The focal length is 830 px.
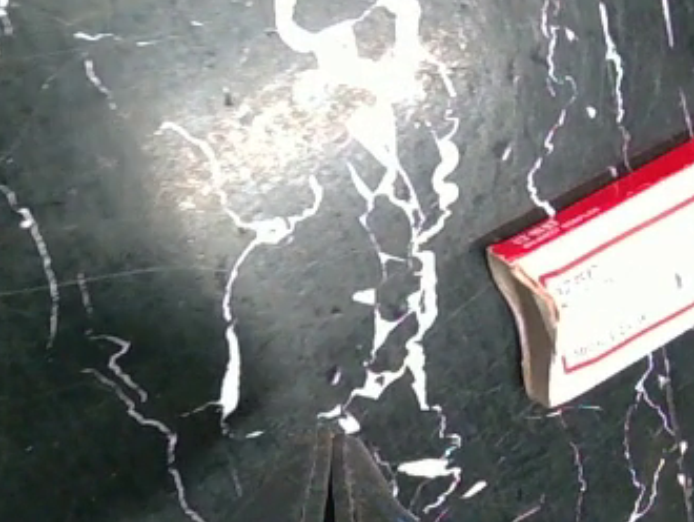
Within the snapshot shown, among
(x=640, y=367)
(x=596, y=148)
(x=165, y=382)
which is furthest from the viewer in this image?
(x=640, y=367)

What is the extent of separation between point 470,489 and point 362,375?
47 mm

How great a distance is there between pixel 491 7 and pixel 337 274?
59 mm

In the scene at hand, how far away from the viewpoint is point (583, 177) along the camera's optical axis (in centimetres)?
18.3

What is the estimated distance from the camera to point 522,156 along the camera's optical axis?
0.175 metres

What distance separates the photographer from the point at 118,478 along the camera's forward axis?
16.2cm

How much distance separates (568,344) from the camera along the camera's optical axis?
0.179m

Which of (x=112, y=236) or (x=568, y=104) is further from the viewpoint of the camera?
(x=568, y=104)

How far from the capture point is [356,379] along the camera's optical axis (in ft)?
0.578

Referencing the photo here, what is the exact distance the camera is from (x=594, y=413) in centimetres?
20.6

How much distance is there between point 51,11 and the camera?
134 mm

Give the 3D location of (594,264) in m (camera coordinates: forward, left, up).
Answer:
(0.175, -0.052, -0.001)

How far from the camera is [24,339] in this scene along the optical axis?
147 mm

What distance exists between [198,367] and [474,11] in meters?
0.086

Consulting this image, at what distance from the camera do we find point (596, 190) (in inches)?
7.28

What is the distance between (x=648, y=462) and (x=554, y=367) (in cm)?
6.2

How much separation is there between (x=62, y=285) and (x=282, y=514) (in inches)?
2.74

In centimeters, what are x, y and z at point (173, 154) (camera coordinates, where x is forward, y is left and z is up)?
(14.8, 3.1, 1.8)

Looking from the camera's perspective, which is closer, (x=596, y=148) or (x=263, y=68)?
(x=263, y=68)

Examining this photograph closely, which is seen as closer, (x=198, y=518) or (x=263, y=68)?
(x=263, y=68)

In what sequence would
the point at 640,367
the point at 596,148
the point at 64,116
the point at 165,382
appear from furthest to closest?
the point at 640,367 > the point at 596,148 > the point at 165,382 > the point at 64,116

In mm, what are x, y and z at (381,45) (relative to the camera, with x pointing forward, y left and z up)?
(157, -6, 39)

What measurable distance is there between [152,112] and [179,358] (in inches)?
1.84
